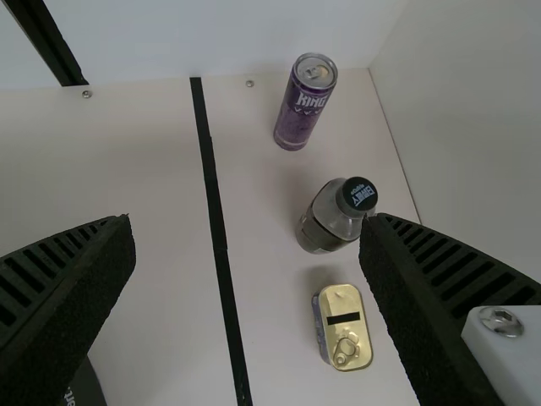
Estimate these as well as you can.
The estimated depth of the spot at [514, 115] from the camera is 13.7 inches.
Between the bottle at [332, 222] and the black tape strip at [211, 187], the one closer to the camera is the bottle.
The distance separating the bottle at [332, 222] and the black tape strip at [211, 187] is roughly 8.1 inches.
